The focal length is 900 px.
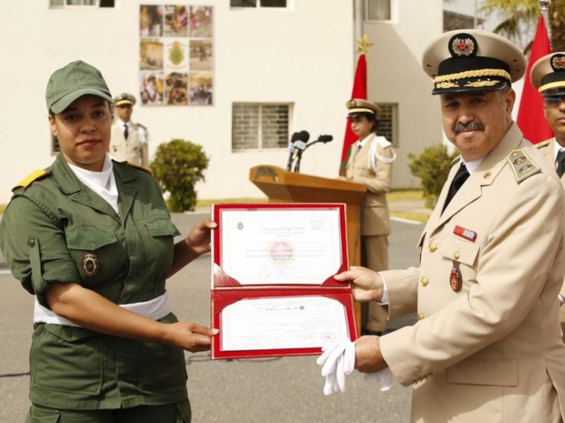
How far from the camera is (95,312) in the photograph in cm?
314

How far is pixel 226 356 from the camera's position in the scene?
3274mm

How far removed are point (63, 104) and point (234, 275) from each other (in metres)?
0.91

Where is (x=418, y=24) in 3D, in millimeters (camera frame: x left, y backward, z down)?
(-4206, -27932, -5783)

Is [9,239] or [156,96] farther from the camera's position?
[156,96]

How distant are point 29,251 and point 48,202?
19 cm

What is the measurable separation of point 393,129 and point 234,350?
24.7 metres

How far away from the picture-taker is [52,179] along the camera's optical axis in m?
3.30

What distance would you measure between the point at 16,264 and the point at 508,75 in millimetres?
1837

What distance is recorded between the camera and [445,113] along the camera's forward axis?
3.12 meters

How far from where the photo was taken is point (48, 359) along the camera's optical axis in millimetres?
3269

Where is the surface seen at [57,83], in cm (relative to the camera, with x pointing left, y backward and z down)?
(81, -326, -46)

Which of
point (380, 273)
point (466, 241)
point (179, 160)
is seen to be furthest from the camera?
point (179, 160)

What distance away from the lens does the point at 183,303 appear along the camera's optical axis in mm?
9744

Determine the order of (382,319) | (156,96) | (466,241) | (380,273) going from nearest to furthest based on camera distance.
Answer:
(466,241), (380,273), (382,319), (156,96)

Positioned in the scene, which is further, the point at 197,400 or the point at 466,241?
the point at 197,400

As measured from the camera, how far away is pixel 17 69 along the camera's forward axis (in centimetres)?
2268

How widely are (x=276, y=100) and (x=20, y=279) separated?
842 inches

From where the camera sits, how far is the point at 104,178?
3.40 metres

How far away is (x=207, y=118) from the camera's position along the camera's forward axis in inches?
941

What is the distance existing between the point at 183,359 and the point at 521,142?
156 centimetres

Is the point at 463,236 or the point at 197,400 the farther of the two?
the point at 197,400

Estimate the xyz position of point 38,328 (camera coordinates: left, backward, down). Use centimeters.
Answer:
(91, -336, 43)
